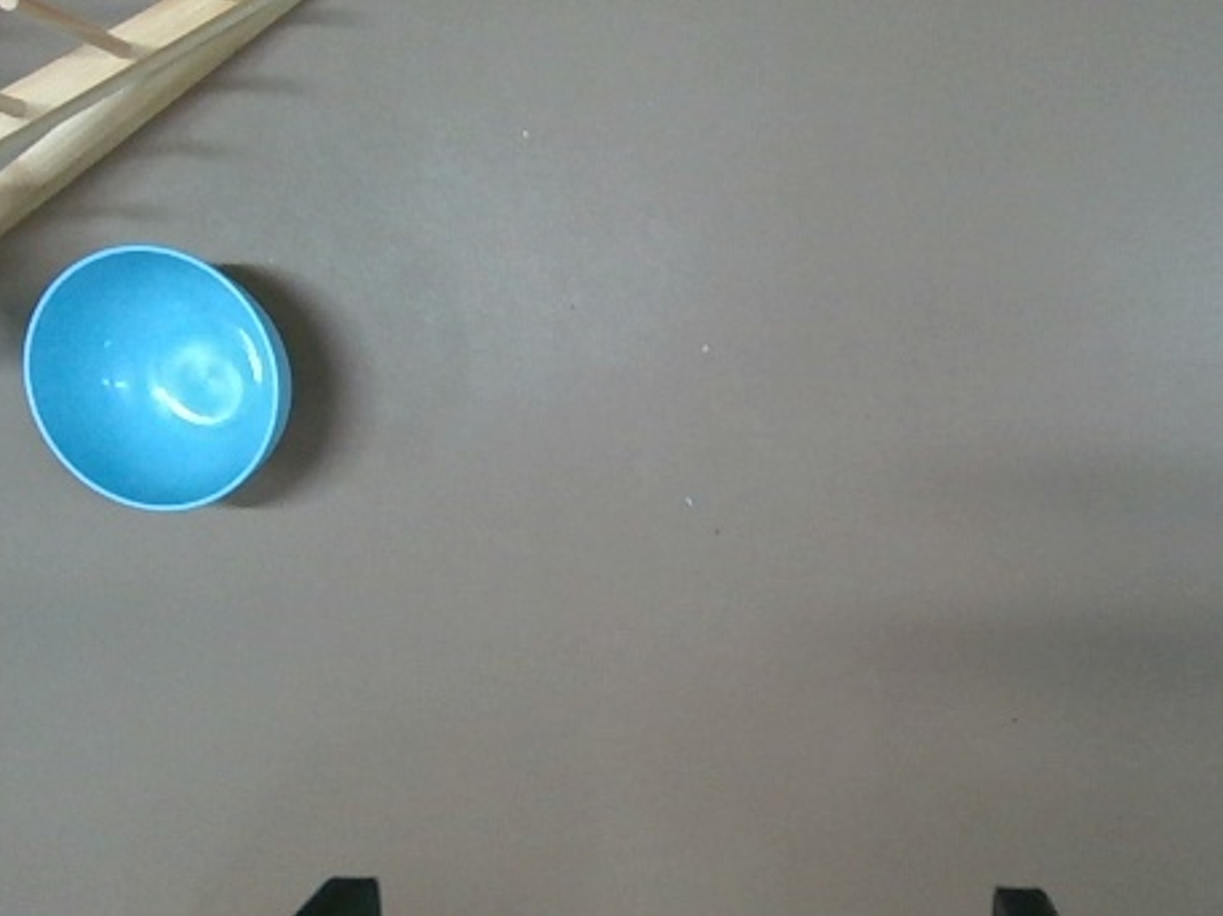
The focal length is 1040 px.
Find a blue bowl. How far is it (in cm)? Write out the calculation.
Pixel: (161, 388)
Edge pixels: (66, 464), (242, 289)
Size in pixels = sqrt((242 - 66)**2 + (464 - 289)**2) = 248 px
True size ~ 13.1 cm
Distance from the camera = focal length * true size / size in pixels = 1040 * 13.1 / 248 = 54.9 cm
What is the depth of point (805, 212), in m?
0.557
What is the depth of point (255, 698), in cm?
61.2
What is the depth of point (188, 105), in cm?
55.6
